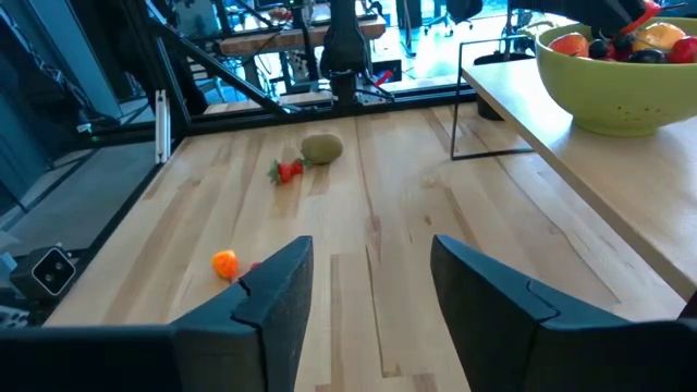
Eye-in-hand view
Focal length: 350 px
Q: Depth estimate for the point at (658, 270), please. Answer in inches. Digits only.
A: 7.7
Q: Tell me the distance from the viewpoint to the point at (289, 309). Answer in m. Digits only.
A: 0.076
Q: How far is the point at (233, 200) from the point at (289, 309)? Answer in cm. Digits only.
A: 50.8
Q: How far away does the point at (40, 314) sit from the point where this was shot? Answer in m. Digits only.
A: 0.400
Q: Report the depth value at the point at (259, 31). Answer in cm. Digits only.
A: 174.2
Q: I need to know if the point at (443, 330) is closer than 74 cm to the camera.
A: Yes.
